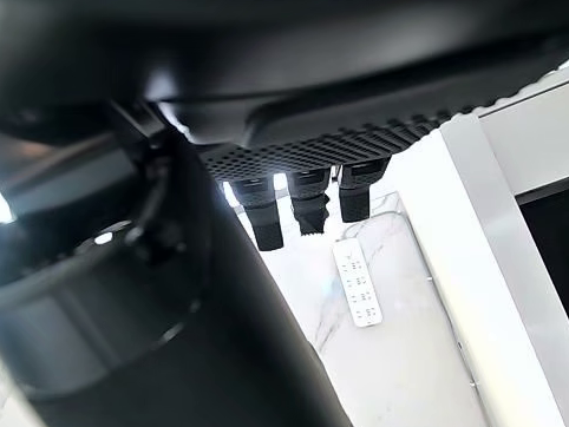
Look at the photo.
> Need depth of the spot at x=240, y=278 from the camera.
The camera is 6.5 cm from the spot at x=240, y=278.
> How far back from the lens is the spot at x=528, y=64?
Depth: 6.2 cm.
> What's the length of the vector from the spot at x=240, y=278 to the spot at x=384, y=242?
Straight line: 80.2 cm.
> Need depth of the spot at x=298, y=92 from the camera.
Depth: 6.2 cm.
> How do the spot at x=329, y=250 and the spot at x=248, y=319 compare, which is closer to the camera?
That's the spot at x=248, y=319.
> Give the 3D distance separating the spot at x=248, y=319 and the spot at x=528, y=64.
6.7 cm
